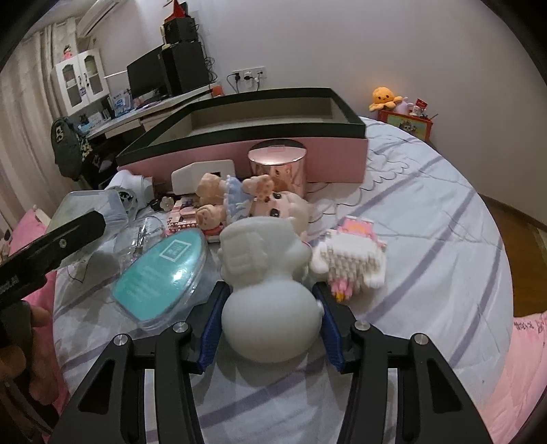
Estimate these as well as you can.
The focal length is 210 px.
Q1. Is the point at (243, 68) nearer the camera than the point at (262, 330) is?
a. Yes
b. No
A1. b

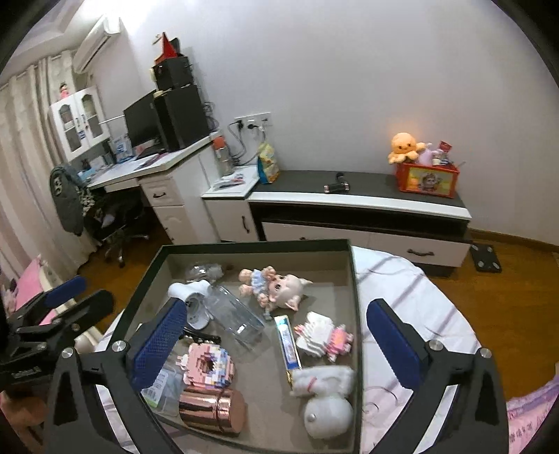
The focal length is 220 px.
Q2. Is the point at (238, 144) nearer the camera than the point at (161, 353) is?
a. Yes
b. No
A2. b

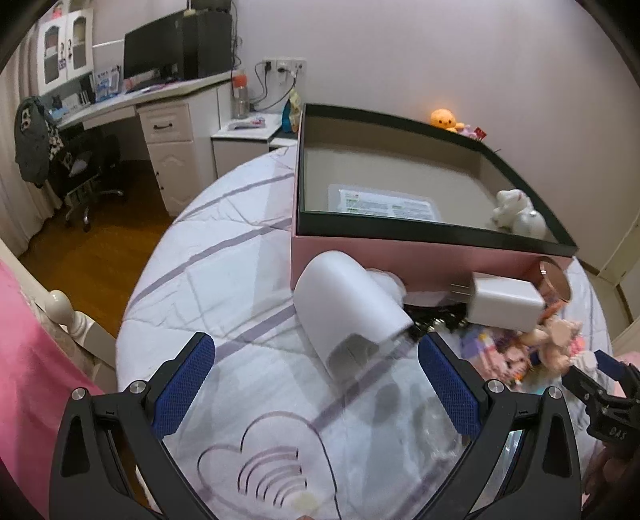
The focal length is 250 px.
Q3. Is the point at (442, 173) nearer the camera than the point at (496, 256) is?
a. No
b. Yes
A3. a

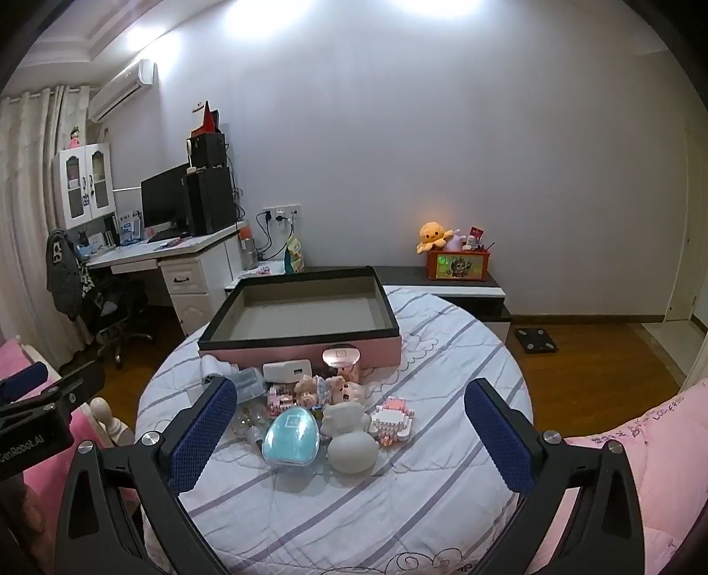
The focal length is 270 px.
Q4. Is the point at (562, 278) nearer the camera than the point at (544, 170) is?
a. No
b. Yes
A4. a

